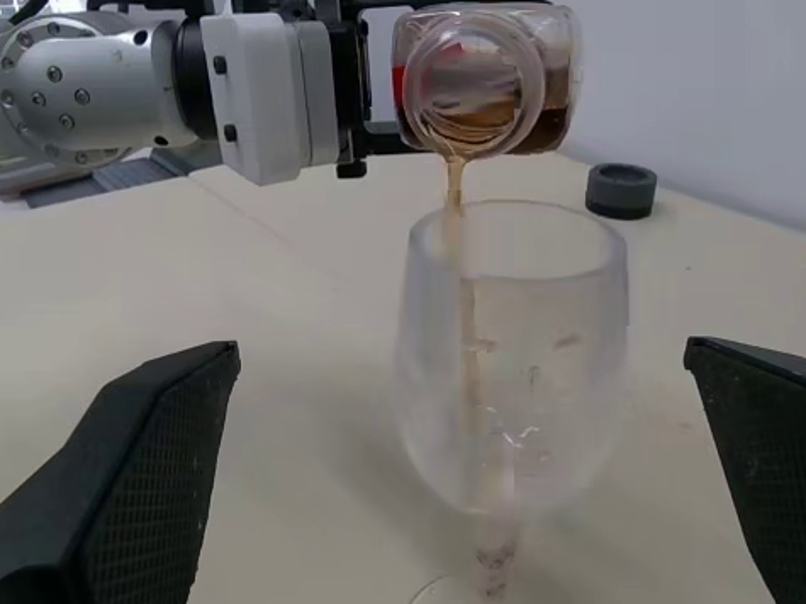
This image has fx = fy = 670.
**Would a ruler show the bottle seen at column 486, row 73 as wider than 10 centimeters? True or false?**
false

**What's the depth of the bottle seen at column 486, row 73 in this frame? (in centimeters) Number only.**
20.0

